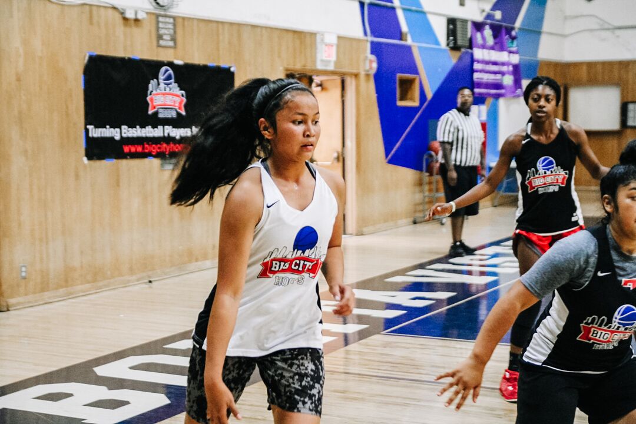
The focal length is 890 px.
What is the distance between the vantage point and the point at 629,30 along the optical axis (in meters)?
17.6

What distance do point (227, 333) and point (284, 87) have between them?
2.62ft

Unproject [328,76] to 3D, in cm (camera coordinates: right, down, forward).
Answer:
(14, -178, 1173)

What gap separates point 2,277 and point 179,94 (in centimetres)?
268

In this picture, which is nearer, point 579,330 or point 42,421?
point 579,330

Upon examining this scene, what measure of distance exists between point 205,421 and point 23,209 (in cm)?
510

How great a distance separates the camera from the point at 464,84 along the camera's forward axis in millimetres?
14383

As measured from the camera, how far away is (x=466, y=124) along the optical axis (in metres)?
10.6

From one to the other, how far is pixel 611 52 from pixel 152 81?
39.8 feet

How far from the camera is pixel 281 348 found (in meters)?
2.82

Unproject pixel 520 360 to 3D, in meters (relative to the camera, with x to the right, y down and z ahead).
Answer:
(0.69, 0.51, 3.04)

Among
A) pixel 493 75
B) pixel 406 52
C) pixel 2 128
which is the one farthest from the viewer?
pixel 493 75

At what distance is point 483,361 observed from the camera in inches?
102

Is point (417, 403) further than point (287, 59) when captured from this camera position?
No

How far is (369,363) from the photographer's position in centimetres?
543

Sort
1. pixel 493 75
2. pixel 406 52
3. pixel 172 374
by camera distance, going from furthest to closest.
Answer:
pixel 493 75
pixel 406 52
pixel 172 374

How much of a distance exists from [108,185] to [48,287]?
1124mm

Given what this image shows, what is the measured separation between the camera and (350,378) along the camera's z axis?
5094 millimetres

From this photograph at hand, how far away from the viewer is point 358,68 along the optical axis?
463 inches

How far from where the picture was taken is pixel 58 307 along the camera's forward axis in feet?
24.3

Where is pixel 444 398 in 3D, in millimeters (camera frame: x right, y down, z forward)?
(673, 994, 4734)

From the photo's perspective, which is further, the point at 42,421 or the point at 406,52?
the point at 406,52

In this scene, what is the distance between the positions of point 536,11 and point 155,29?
10.5m
